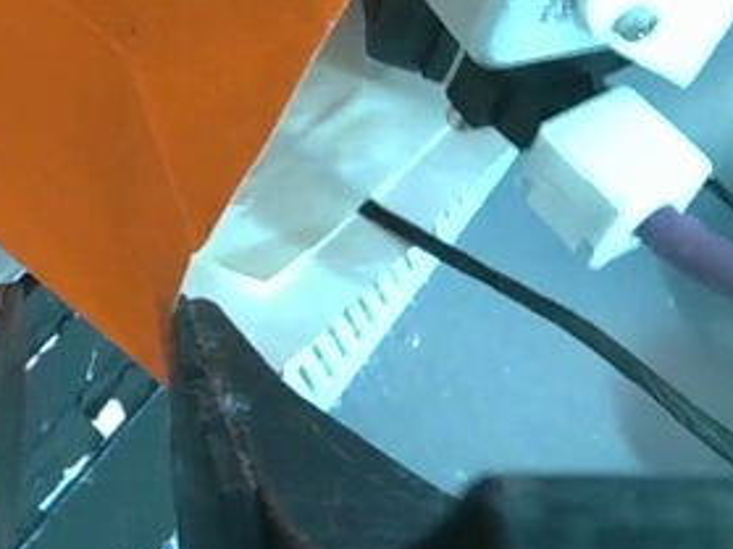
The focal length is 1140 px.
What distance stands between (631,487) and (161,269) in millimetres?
132

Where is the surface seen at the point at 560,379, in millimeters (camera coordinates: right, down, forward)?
(90, 50, 593)

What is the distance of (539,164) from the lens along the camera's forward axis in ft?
0.583

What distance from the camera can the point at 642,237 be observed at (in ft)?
0.579

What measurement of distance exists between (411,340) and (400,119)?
30.2 centimetres

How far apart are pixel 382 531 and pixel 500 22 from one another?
100 mm

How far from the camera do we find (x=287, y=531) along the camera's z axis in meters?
0.071

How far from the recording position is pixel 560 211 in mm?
179

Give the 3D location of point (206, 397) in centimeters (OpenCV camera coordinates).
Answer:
(-1.5, 1.1, 10.5)

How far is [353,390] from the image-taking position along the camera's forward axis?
1.579 ft

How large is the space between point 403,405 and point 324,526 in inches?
17.12

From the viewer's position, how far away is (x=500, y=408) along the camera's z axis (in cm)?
55.6

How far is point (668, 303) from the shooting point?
2.183ft

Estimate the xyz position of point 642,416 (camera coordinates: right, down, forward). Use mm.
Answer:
(139, 73, 649)

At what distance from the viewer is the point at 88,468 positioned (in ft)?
1.248

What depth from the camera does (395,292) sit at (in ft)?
1.641
